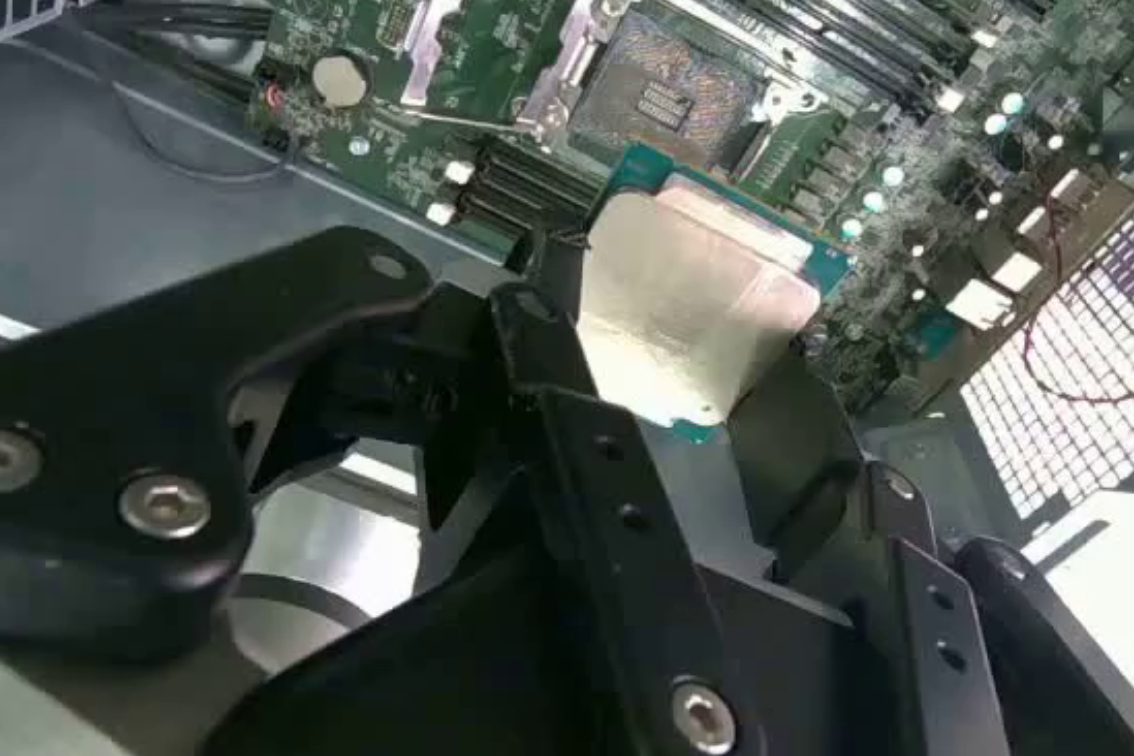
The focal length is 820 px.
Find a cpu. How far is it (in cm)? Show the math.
Position in the image: (678, 310)
Edge pixels: (585, 250), (779, 351)
Span in pixels = √((779 - 585)² + (351 - 250)²) = 219 px
True span ≈ 4.0 cm
Depth = focal length · true span / span in pixels = 820 · 4.0 / 219 = 15.0 cm
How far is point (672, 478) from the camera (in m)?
0.305
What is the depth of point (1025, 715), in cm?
9.7
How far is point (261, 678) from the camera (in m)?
0.061
